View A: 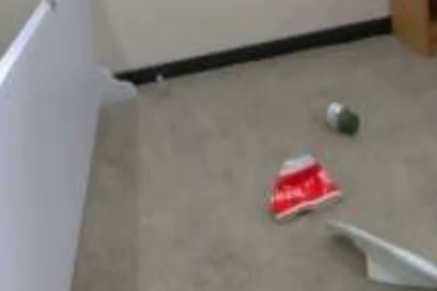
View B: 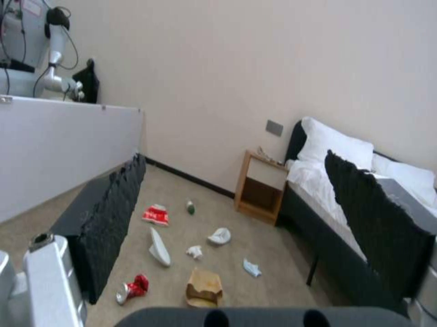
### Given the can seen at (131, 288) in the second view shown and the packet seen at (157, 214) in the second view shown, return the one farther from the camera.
packet

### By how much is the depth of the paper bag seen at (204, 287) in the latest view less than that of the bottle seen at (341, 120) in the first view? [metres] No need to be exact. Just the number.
0.8

